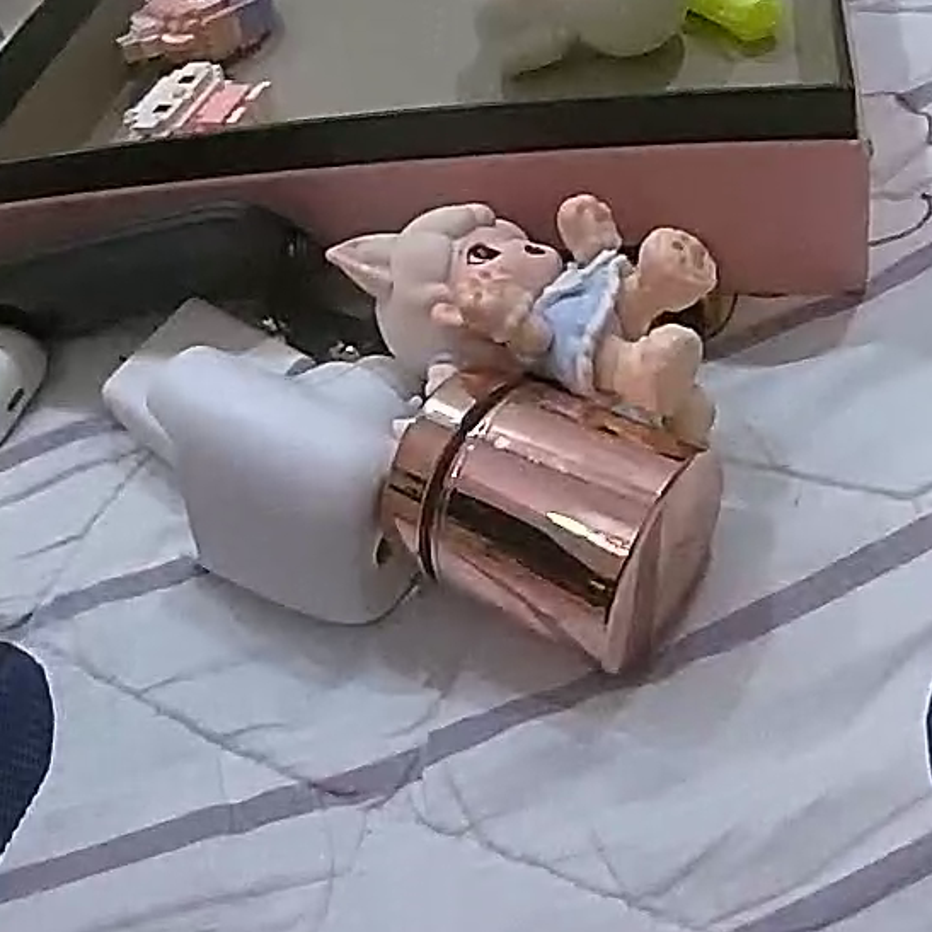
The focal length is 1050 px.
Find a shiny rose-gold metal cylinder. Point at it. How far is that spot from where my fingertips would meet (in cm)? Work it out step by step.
Where the fingertips would meet: pixel (490, 648), depth ≈ 12.9 cm
Shiny rose-gold metal cylinder: pixel (564, 537), depth ≈ 18.3 cm
Forward = object depth − fingertip depth = 18.3 − 12.9 = 5.4 cm
Right of the fingertips ≈ 1.4 cm
Down from the fingertips ≈ -0.5 cm
Total distance = √(forward² + right² + down²) = √(5.4² + 1.4² + (-0.5)²) = 5.6 cm
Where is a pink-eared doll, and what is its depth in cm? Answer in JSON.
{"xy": [530, 299], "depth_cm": 20.7}
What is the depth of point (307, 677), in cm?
21.3
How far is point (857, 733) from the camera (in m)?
0.176
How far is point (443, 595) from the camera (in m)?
0.219
